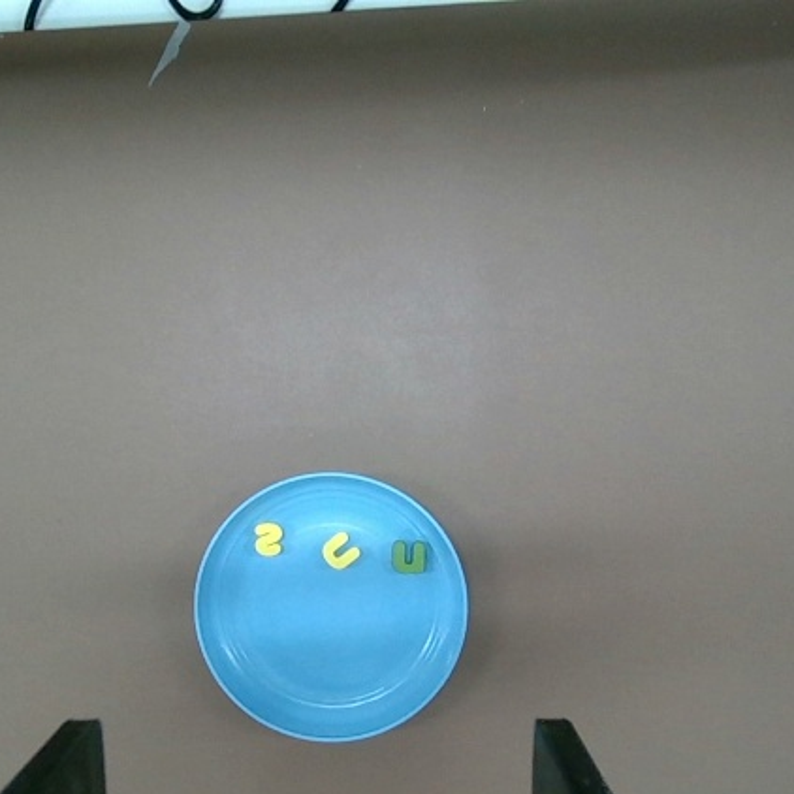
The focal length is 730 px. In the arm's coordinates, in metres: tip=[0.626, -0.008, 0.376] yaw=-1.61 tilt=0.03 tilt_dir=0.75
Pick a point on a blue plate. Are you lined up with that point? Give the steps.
Blue plate: at (330, 593)
Where the gripper would land: (364, 509)
Error right in the image: about -0.028 m
Error up in the image: about -0.064 m
Image right, in the arm's axes = (cos(yaw), sin(yaw)) = (cos(-1.61), sin(-1.61)) = (-0.039, -0.999)
Image up, in the arm's axes = (-sin(yaw), cos(yaw)) = (0.999, -0.039)
Move = error right * image right + error up * image up = -0.028 * (-0.039, -0.999) + (-0.064) * (0.999, -0.039) = (-0.063, 0.030) m
Target = tip + move = (0.626, -0.008) + (-0.063, 0.030) = (0.563, 0.022) m
Length of the move = sqrt((-0.063)^2 + 0.030^2) = 0.070 m
Lined up (within 0.02 m)? 0.070 >= 0.02, so no
